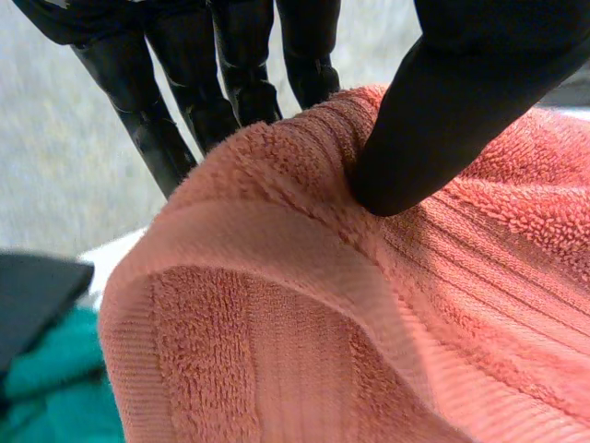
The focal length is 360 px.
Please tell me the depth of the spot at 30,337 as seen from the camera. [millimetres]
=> 299 mm
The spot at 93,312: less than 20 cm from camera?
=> no
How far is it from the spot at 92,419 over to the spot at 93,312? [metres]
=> 0.134 m
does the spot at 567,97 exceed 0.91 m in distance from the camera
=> no
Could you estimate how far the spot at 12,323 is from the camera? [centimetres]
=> 29.9 cm
